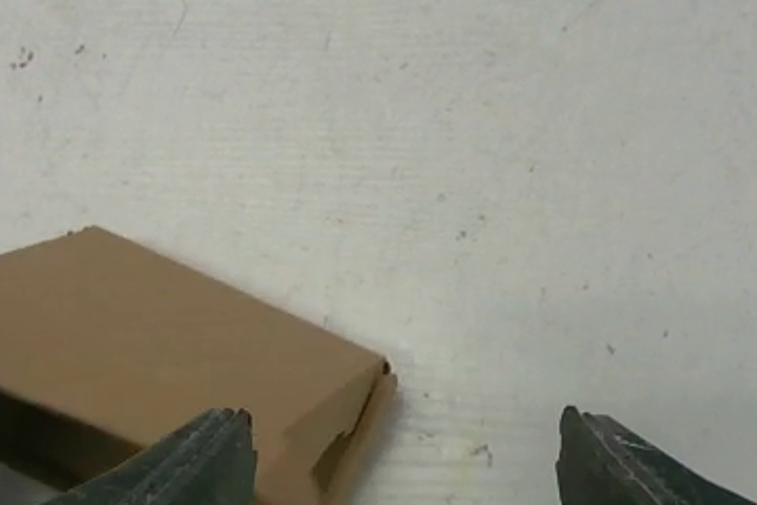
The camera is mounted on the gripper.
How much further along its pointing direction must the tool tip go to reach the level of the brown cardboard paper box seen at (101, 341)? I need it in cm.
roughly 6.4cm
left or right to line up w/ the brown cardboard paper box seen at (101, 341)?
left
